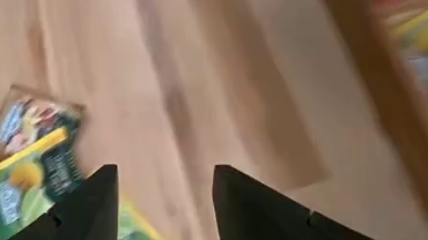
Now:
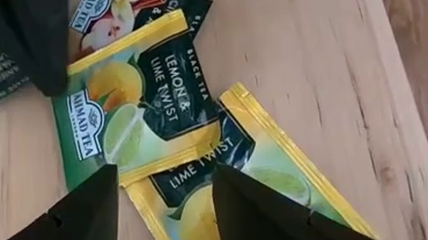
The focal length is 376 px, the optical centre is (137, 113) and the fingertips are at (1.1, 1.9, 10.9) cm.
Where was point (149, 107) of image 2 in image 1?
[46, 187]
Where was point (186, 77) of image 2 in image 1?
[67, 168]
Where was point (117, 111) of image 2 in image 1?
[27, 192]
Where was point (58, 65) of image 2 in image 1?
out of view
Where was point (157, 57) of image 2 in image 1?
[50, 156]
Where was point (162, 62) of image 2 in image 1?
[53, 160]
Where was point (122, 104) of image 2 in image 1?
[30, 187]
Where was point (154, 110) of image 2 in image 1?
[49, 188]
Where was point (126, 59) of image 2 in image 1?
[32, 159]
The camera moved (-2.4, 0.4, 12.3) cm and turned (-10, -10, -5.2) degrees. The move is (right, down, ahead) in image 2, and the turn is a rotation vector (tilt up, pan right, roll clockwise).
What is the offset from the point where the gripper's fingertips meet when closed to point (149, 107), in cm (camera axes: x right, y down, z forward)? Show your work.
Match in image 1: (46, 187)
Lens distortion: small
Without the rotation = (46, 187) rotated by (10, 10, 5.2) degrees = (111, 114)
Parallax in x = 111 - 149 = -38 px
Pixels from centre = 111 - 137 = -26 px
Depth = (focal length * move right - pixels from centre * move ahead) / parallax = (376 * (-2.4) - (-26) * 12.3) / (-38) = (-902.4 - (-319.8)) / (-38) = -582.6 / (-38) = 15.3 cm
Right of the camera = (x - centre x) * depth / focal length = (149 - 137) * 15.3 / 376 = 0.5 cm
Down from the camera = (y - centre y) * depth / focal length = (107 - 113) * 15.3 / 376 = -0.2 cm
Offset = (right, down, depth) - fingertips = (0.5, -0.2, 15.3) - (1.1, 1.9, 10.9) = (-0.6, -2.1, 4.4) cm
Between the fingers? no
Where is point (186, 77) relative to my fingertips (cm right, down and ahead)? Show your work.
Match in image 1: (67, 168)
Lens distortion: small
Without the rotation = (67, 168) rotated by (10, 10, 5.2) degrees = (132, 98)
Parallax in x = 132 - 186 = -54 px
Pixels from centre = 132 - 137 = -5 px
Depth = (focal length * move right - pixels from centre * move ahead) / parallax = (376 * (-2.4) - (-5) * 12.3) / (-54) = (-902.4 - (-61.5)) / (-54) = -840.9 / (-54) = 15.6 cm
Right of the camera = (x - centre x) * depth / focal length = (186 - 137) * 15.6 / 376 = 2.0 cm
Down from the camera = (y - centre y) * depth / focal length = (77 - 113) * 15.6 / 376 = -1.5 cm
Offset = (right, down, depth) - fingertips = (2.0, -1.5, 15.6) - (1.1, 1.9, 10.9) = (0.9, -3.4, 4.7) cm
Between the fingers? no
